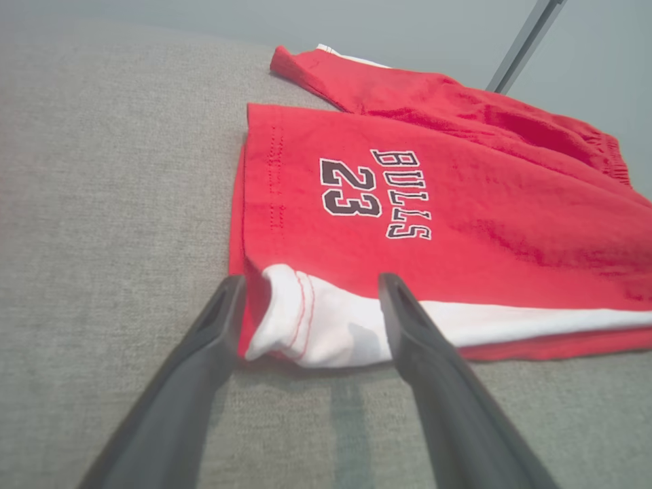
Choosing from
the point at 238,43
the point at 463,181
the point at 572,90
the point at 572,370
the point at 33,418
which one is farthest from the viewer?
the point at 572,90

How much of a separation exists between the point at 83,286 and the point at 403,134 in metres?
0.182

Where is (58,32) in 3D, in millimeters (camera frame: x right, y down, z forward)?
(-195, -155, 234)

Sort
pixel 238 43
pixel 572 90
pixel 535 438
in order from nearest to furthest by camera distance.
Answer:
pixel 535 438
pixel 238 43
pixel 572 90

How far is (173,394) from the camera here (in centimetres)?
6.4

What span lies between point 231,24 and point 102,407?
65.5 centimetres

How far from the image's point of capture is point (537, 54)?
2.387 ft

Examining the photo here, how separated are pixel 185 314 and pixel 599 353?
0.208 metres

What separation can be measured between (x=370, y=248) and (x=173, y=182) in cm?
10.0

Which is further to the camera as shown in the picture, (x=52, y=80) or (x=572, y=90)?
(x=572, y=90)

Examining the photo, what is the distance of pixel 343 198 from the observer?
179mm

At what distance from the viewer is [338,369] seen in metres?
0.125

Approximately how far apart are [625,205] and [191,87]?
0.283 m

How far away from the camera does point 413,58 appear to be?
2.254 feet

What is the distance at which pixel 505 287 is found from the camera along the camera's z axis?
0.570 feet

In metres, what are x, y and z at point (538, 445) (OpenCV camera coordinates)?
(0.088, 0.083, 0.132)

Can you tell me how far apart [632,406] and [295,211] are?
197mm

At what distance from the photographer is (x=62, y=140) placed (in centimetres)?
15.6

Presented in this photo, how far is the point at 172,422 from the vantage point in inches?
2.36

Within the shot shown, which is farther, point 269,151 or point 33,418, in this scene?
point 269,151

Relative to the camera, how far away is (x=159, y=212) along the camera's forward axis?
0.144m

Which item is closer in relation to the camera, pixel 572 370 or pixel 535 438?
pixel 535 438

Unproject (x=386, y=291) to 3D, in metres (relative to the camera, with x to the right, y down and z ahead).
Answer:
(0.018, 0.014, 0.097)
